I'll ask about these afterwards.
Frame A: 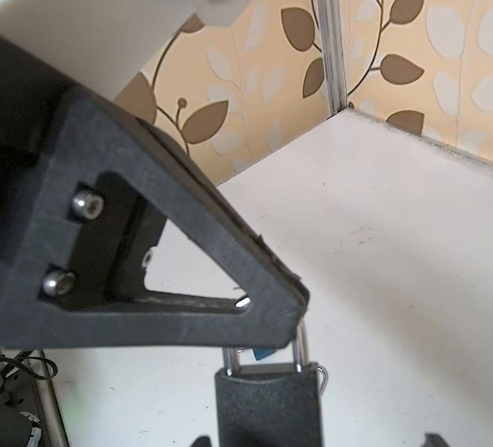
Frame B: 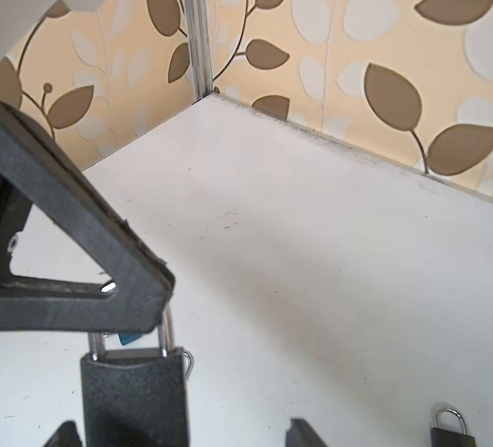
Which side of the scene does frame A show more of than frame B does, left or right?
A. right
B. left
B
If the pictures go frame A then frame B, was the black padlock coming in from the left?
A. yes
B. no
B
